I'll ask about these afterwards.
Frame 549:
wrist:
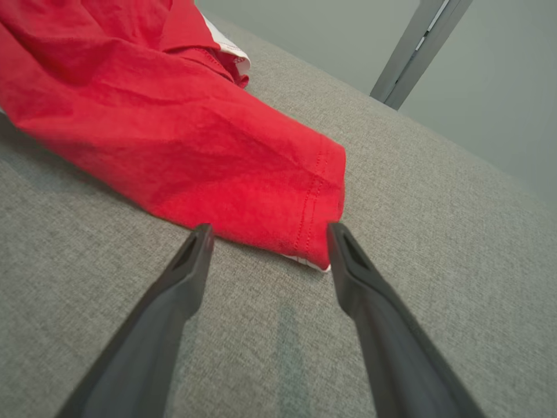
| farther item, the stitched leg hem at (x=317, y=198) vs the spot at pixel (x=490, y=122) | The spot at pixel (x=490, y=122) |
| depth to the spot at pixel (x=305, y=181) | 0.148 m |
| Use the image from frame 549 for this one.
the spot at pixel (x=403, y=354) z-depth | 0.064 m |
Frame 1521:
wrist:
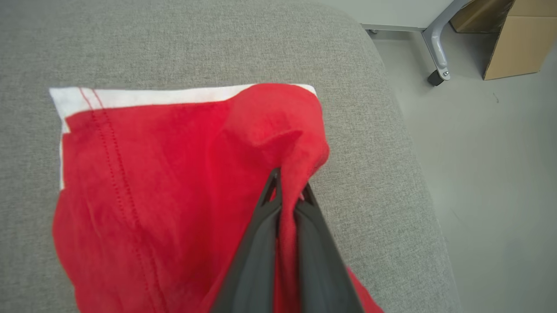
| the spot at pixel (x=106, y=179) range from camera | 0.118 m |
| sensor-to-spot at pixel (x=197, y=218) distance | 0.128 m |
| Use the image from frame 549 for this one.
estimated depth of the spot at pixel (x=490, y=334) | 0.161 m |
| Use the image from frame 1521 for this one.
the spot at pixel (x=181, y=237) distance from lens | 0.122 m |
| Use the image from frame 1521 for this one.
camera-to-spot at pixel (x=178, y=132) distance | 0.138 m |
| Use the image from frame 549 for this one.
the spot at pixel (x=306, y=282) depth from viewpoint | 0.144 m |
